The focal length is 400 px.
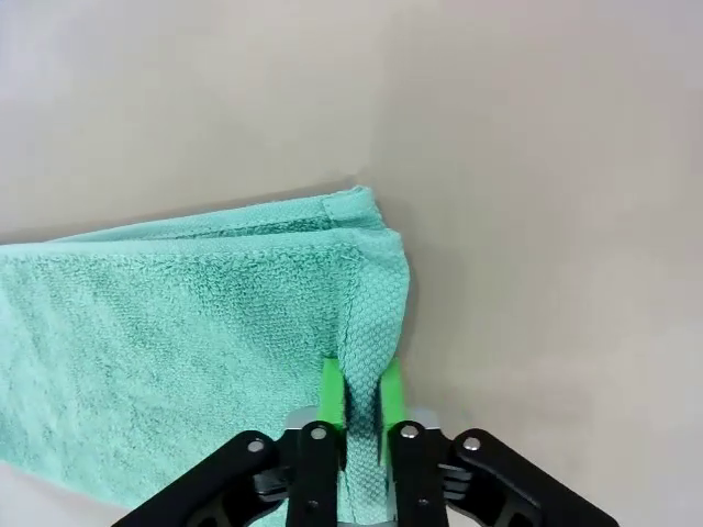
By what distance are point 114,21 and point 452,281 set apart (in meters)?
0.181

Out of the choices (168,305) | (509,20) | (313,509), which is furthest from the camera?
(168,305)

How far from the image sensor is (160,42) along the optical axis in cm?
13.0

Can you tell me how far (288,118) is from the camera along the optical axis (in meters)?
0.134

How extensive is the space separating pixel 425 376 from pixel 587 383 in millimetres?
73

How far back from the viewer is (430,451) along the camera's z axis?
89 mm

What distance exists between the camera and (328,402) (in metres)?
0.114

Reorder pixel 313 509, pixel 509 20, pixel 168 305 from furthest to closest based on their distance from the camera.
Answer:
pixel 168 305, pixel 509 20, pixel 313 509

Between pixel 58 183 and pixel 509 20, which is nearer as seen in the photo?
pixel 509 20

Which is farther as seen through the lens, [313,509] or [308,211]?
[308,211]

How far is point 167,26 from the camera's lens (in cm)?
12.8

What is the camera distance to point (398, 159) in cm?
13.4

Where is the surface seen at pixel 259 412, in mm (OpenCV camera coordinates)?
(-37, 58, 151)

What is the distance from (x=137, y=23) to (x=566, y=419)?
256 millimetres

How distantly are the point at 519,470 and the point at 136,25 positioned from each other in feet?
0.672

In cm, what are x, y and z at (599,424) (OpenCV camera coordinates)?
(11.7, 7.4, 15.3)

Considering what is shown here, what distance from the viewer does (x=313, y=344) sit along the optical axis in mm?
141

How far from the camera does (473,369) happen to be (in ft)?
0.500

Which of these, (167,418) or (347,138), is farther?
(167,418)

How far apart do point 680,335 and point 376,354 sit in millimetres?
142

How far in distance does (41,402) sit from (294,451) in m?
0.194

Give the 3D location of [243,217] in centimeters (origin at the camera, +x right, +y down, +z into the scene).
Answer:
(-3.8, -1.8, 13.7)

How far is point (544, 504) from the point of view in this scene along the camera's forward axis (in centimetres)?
7.1
